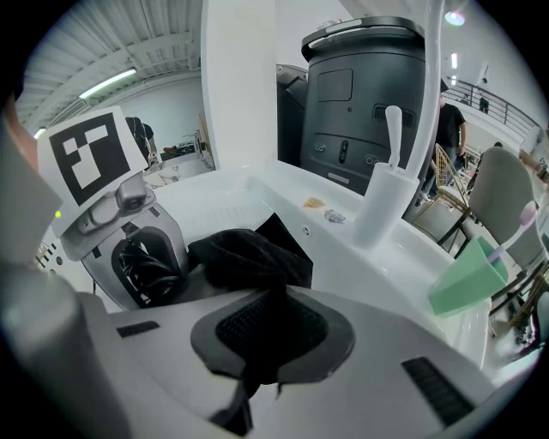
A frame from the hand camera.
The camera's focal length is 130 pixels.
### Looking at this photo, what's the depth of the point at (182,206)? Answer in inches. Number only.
12.6

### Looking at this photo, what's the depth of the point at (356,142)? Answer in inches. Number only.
14.3

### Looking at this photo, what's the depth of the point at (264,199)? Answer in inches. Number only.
14.1

